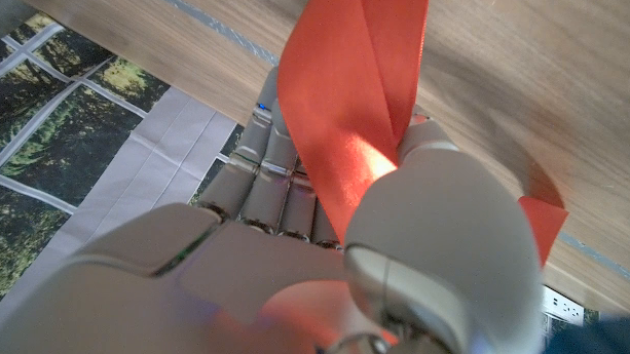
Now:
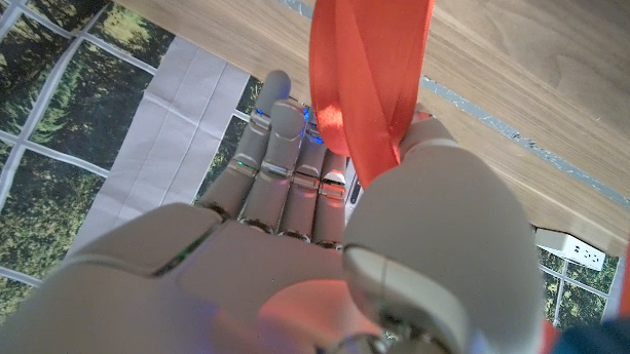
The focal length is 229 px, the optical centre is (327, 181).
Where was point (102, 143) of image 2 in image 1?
[76, 178]
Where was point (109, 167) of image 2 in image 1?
[77, 204]
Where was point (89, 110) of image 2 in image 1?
[71, 146]
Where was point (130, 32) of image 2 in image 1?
[127, 80]
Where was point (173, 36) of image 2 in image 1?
[168, 86]
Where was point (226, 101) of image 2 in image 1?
[211, 145]
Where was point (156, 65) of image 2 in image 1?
[148, 109]
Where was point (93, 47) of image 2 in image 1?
[88, 91]
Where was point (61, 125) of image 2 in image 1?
[36, 159]
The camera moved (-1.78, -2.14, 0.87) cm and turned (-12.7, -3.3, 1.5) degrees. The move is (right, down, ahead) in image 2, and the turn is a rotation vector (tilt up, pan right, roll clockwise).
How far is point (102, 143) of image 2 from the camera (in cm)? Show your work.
Same point in image 1: (76, 178)
Lens distortion: small
Corrected for the turn = (76, 178) rotated by (12.7, 3.3, -1.5) degrees = (97, 134)
Shift in y = 134 - 143 = -9 px, too small to triangulate
Depth by eye ≈ 42.1 cm
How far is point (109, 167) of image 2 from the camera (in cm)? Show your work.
Same point in image 1: (77, 204)
Lens distortion: small
Corrected for the turn = (77, 204) rotated by (12.7, 3.3, -1.5) degrees = (104, 159)
Shift in y = 159 - 167 = -8 px, too small to triangulate
Depth by eye ≈ 42.5 cm
